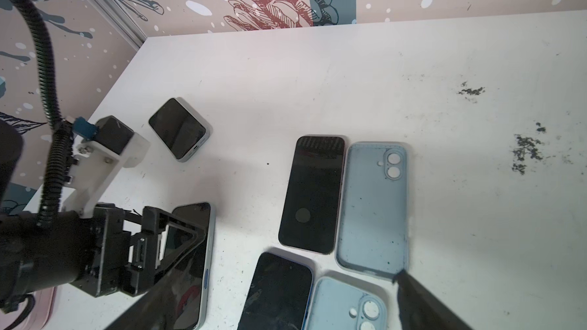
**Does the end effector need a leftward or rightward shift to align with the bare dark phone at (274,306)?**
left

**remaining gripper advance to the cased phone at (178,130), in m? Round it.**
about 0.33 meters

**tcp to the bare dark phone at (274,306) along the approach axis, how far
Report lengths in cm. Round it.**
about 9 centimeters

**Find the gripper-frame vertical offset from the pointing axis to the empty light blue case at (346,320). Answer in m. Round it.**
down: 0.15 meters

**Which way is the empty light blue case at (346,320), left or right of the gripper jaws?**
right

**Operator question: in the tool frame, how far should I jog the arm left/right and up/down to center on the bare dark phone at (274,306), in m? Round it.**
left: 0.02 meters and down: 0.16 meters

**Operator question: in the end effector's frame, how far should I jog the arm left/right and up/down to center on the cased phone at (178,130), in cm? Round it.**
left: 21 centimeters and down: 5 centimeters

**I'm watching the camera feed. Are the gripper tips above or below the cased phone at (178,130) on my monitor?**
below

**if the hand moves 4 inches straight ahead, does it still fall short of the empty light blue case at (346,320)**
no

